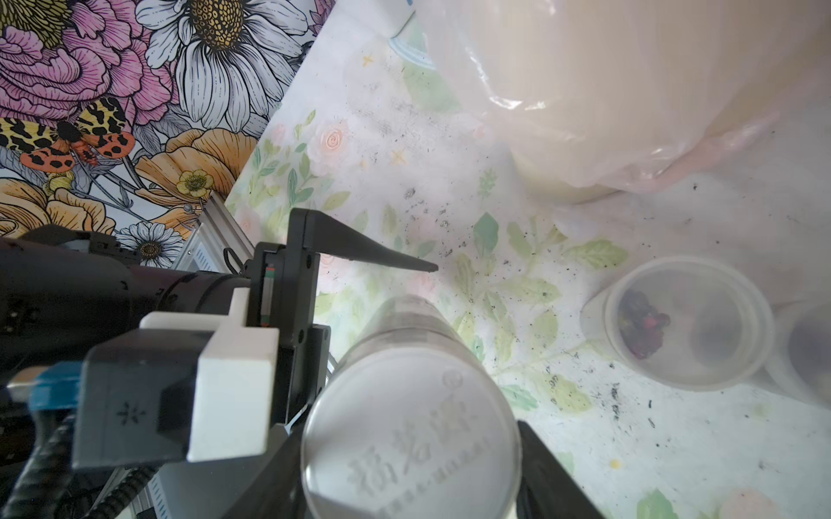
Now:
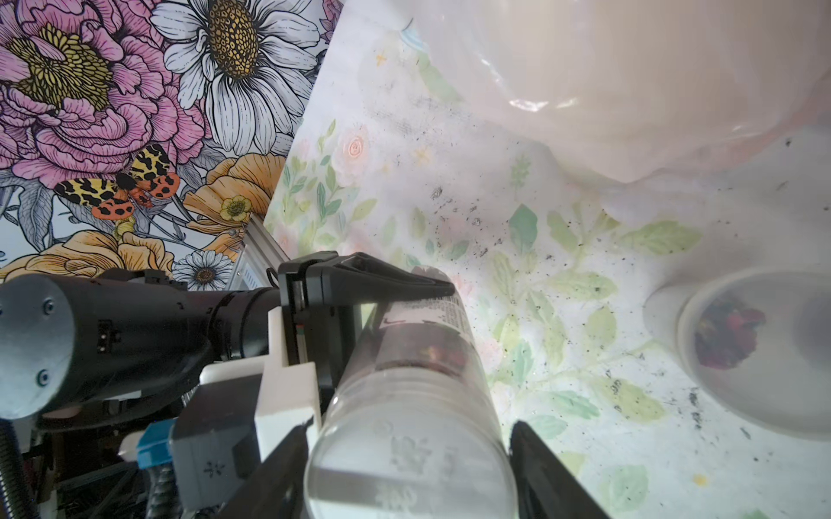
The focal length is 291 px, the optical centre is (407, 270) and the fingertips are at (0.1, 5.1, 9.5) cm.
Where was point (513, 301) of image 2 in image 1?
[471, 300]
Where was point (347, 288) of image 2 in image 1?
[330, 236]
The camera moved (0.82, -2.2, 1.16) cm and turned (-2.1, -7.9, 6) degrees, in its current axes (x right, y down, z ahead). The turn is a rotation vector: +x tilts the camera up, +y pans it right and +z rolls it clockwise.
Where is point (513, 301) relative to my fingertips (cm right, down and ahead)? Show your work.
Same point in image 1: (471, 300)
Lens distortion: small
With the camera's turn undone = (471, 300) rotated by (2.1, 7.9, -6) degrees = (517, 281)
Disparity in y = 281 - 301 = -20 px
Pixels from centre = 281 - 270 = 11 px
Depth = (focal length * move down - pixels from centre * move ahead) / disparity = (291 * (-2.2) - 11 * 1.16) / (-20) = (-640.2 - 12.76) / (-20) = -652.96 / (-20) = 32.6 cm
Right of the camera: about 11.8 cm
Down from the camera: about 3.2 cm
From the fingertips = (right, down, depth) - fingertips = (11.8, 3.2, 32.6) - (0.1, 5.1, 9.5) = (11.7, -1.9, 23.1) cm
Would closing now pinch that exact spot? no
